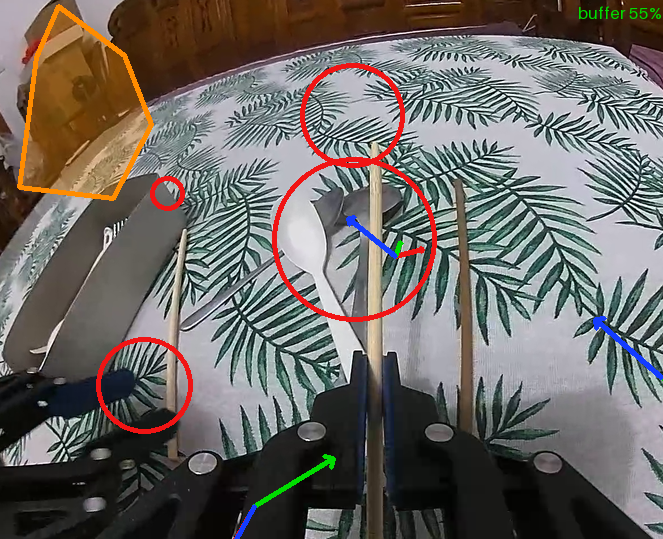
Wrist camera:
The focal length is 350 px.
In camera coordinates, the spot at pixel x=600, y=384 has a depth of 12.0cm.
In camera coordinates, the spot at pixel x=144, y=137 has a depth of 59.5cm.
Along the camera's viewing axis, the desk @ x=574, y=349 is 13.5cm out.
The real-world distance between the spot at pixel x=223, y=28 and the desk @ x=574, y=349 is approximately 164.2cm.
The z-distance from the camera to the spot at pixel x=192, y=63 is 135.0cm.
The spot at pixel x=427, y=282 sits 18.8cm from the camera.
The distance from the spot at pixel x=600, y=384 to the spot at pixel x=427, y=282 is 10.8cm.
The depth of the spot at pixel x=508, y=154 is 24.0cm.
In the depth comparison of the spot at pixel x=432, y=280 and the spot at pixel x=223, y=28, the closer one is the spot at pixel x=432, y=280.
